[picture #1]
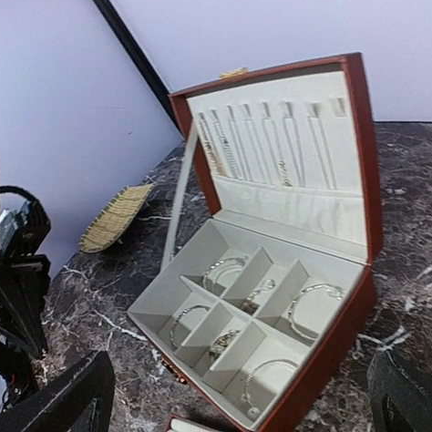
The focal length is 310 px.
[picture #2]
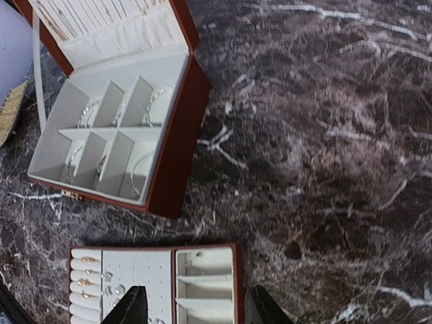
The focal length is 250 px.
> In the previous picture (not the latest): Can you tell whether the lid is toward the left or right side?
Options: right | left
right
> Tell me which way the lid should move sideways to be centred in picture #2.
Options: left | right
right
